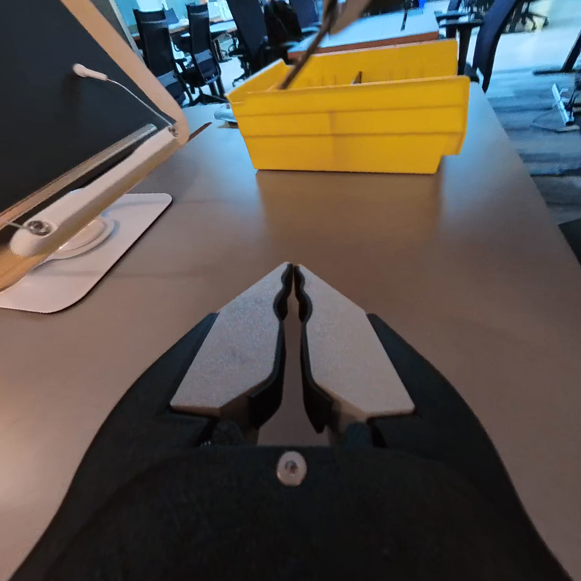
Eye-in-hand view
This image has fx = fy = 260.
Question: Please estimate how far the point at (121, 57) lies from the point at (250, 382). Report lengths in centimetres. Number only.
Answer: 41.7

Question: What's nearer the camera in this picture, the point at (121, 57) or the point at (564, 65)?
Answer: point at (121, 57)

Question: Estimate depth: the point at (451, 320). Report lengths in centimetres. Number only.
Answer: 19.5

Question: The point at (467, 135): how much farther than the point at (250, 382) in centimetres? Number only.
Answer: 32.3

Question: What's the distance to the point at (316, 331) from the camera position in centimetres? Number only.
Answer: 8.8

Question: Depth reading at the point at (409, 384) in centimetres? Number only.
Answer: 7.0

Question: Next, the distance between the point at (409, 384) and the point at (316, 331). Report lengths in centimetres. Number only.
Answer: 3.2

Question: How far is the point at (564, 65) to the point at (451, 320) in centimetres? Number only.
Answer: 432.3

